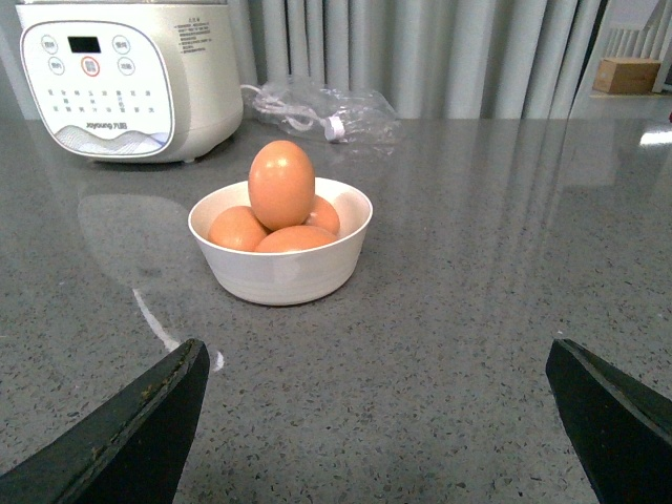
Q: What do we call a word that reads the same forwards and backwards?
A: A palindrome
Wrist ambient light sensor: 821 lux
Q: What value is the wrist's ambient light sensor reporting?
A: The wrist's ambient light sensor reads 821 lux.
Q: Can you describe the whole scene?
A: Several brown eggs are piled in a white bowl on a dark, speckled surface, and one stands upright on top. Behind them are a white appliance with a control panel and some crumpled clear plastic, with pale panels further back. Two dark gripper fingers reach in from the bottom corners.
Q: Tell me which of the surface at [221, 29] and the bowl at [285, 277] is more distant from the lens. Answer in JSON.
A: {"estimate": "surface at [221, 29]"}
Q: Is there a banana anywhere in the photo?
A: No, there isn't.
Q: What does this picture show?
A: A white bowl of brown eggs sits on a dark speckled surface, with a white appliance behind it and two dark gripper fingers in the foreground.
